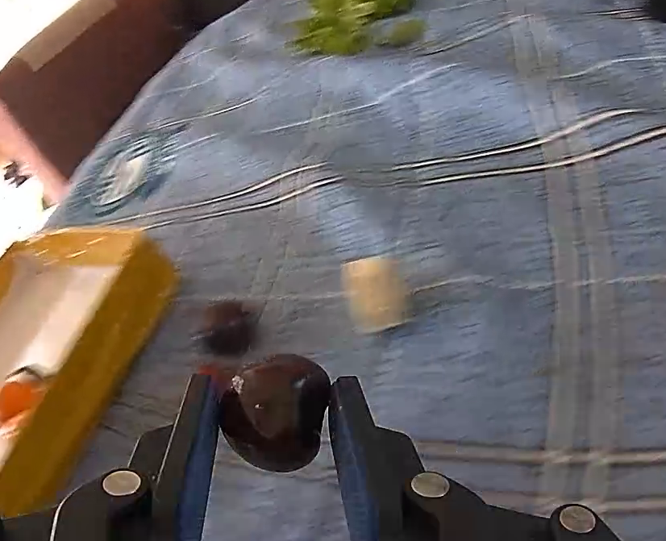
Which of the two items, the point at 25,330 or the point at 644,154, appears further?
the point at 25,330

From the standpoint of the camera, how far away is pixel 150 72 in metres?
1.479

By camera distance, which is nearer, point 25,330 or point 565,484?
point 565,484

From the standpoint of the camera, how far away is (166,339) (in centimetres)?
26.3

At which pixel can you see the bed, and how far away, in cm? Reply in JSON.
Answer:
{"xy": [558, 349], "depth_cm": 16.3}

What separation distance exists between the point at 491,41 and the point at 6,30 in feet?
9.326

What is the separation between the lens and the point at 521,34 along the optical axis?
0.288 metres

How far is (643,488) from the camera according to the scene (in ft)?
0.391

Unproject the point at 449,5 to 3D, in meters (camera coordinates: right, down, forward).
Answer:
(0.107, -0.226, 0.376)

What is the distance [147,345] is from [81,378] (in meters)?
0.046

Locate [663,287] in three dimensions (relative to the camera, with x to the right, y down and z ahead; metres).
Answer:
(0.125, 0.007, 0.155)

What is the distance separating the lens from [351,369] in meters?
0.198

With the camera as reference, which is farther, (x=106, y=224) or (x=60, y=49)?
(x=60, y=49)

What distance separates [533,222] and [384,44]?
24.4 cm

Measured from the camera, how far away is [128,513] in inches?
2.71

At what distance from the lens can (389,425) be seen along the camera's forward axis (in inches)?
6.88

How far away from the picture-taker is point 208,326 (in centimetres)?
22.7
